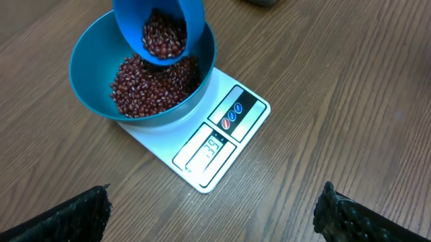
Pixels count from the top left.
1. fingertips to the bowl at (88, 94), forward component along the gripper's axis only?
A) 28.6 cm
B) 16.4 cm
B
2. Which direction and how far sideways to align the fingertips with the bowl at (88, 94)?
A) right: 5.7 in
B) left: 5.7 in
B
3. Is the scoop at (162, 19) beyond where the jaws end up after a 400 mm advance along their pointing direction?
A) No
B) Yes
A
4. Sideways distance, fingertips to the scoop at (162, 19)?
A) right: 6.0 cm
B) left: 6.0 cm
B
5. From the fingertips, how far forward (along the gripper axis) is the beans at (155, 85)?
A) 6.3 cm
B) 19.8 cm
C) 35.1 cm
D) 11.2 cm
B
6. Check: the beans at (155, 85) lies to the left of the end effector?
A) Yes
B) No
A
